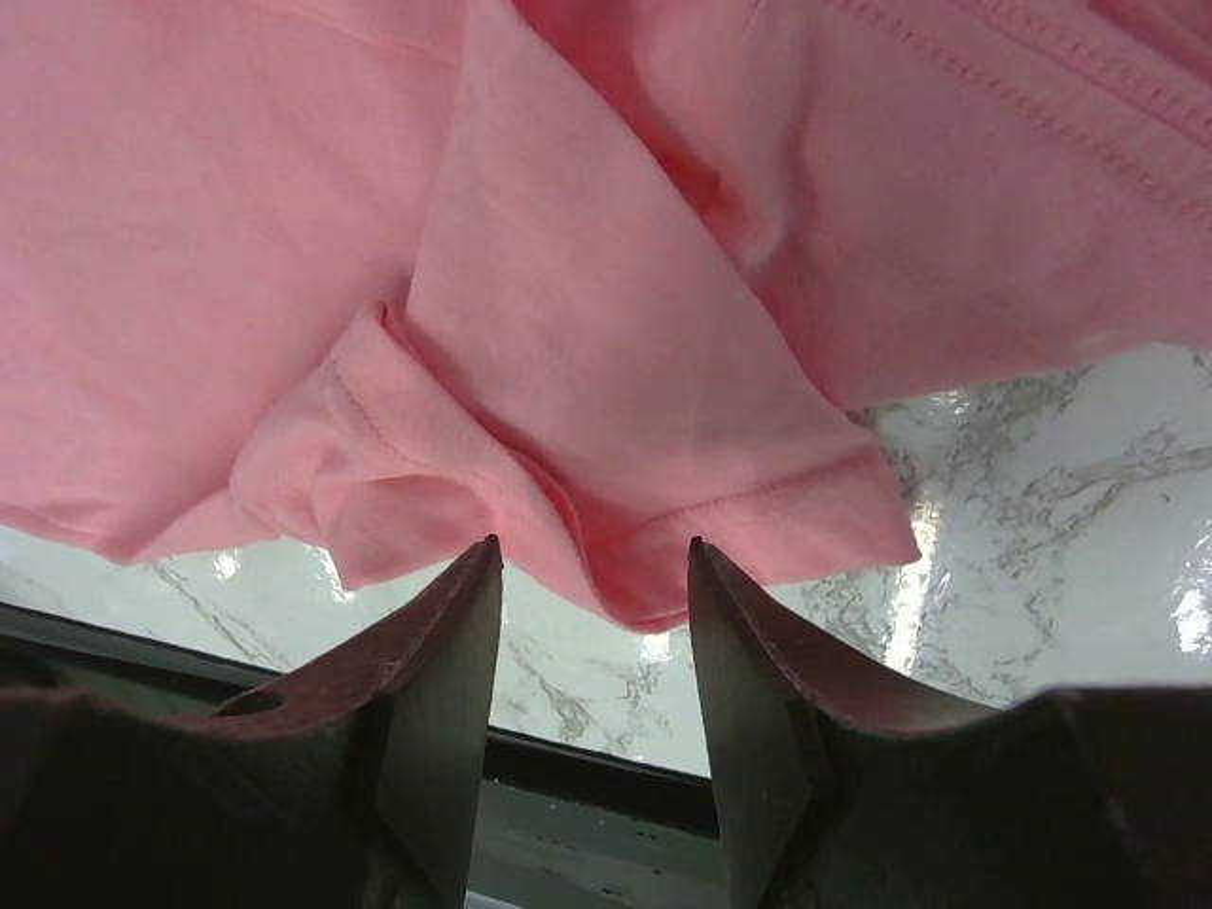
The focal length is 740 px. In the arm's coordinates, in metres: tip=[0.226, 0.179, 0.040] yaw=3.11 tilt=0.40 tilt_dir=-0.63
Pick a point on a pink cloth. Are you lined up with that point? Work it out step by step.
Pink cloth: pixel (389, 283)
Where the gripper would land: (624, 498)
Gap right in the image ≈ -0.056 m
Gap up in the image ≈ 0.039 m
Image right, in the arm's axes = (cos(yaw), sin(yaw)) = (cos(3.11), sin(3.11)) = (-1.000, 0.032)
Image up, in the arm's axes = (-sin(yaw), cos(yaw)) = (-0.032, -1.000)
Move = gap right · image right + gap up · image up = -0.056 · (-1.000, 0.032) + 0.039 · (-0.032, -1.000) = (0.055, -0.041) m
Goal = tip + move = (0.226, 0.179) + (0.055, -0.041) = (0.281, 0.138) m
Length of the move = √(0.055² + (-0.041)²) = 0.069 m
Lined up (within 0.02 m)? 0.069 ≥ 0.02, so no
